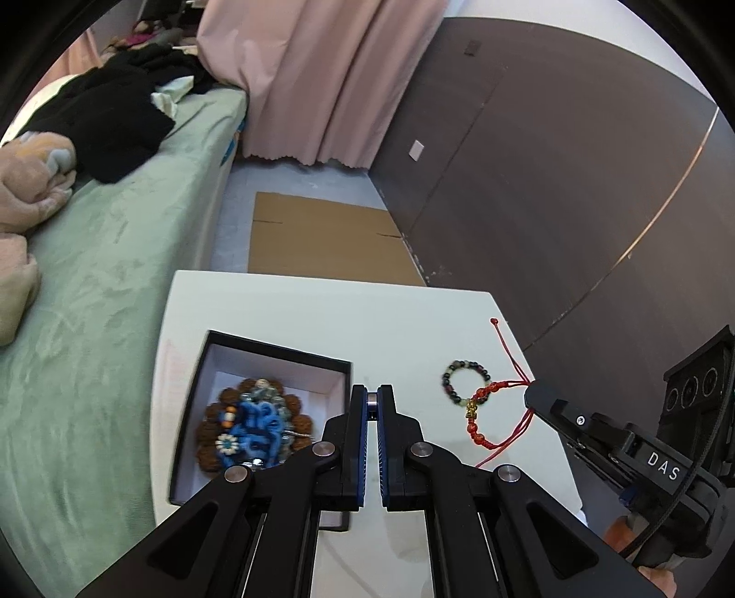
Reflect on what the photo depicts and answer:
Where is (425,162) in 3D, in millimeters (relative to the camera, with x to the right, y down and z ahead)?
(243, -694, 1095)

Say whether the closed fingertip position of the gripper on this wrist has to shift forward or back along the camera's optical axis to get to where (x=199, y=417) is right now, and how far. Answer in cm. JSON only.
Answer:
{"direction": "forward", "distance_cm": 2.9}

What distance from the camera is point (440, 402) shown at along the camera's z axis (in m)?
0.27

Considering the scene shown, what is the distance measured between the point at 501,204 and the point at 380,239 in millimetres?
572

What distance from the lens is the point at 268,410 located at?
17.6 cm

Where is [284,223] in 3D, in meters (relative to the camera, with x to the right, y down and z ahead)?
(-0.341, -0.382, 1.044)

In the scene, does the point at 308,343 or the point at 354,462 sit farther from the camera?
the point at 308,343

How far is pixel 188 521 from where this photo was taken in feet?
0.14

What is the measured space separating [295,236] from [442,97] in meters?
0.91

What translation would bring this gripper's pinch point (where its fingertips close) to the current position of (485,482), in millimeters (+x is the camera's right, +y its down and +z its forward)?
(34, 12, -63)

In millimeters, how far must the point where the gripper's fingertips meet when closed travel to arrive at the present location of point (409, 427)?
41

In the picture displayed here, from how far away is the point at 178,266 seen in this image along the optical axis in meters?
0.29

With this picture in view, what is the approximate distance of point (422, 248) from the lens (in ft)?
3.73

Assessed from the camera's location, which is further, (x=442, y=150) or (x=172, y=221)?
(x=442, y=150)

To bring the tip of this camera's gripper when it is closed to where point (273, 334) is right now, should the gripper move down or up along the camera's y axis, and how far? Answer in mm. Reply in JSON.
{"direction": "up", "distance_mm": 22}

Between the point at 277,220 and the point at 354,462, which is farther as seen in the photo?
the point at 277,220

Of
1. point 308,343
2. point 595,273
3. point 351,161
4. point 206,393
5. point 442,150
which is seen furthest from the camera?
point 351,161

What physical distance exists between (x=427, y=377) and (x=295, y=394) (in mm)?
138

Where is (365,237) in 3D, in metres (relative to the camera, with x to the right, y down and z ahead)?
(-0.017, -0.351, 1.174)

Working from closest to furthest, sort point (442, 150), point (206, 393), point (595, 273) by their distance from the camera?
point (206, 393)
point (595, 273)
point (442, 150)

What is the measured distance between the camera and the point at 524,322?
0.71 m

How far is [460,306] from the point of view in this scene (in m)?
0.38

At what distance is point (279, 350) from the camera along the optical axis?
0.18 meters

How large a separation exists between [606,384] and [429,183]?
99.2 cm

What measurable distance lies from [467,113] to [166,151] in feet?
3.35

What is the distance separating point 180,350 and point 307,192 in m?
1.23

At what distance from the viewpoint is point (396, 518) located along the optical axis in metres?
0.18
